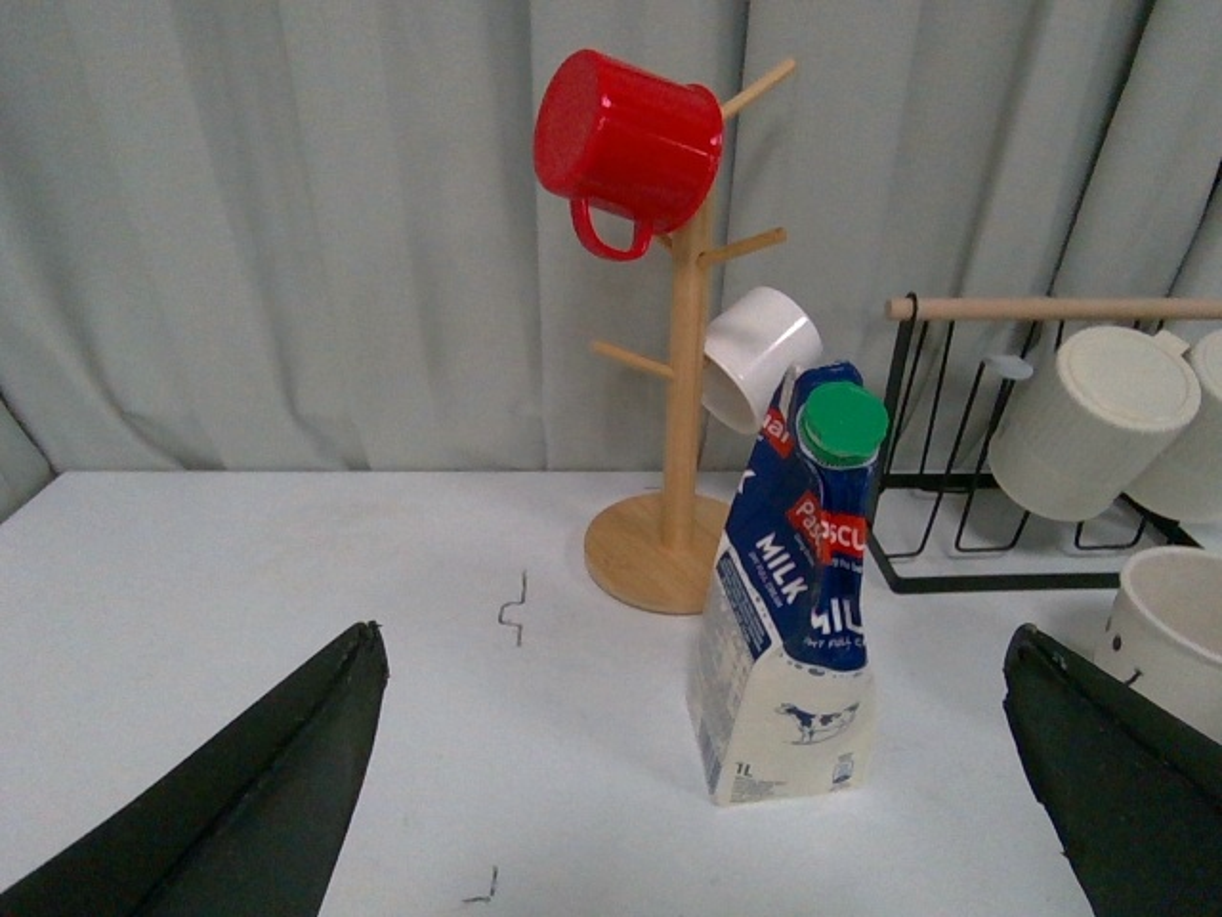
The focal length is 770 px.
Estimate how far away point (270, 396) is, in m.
0.565
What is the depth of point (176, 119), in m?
0.444
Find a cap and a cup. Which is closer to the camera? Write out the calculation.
Cap: pixel (842, 421), depth: about 27.3 cm
Cup: pixel (625, 138), depth: about 34.4 cm
Comparison: 27.3 < 34.4
Closer to the camera: cap
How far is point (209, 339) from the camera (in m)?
0.530
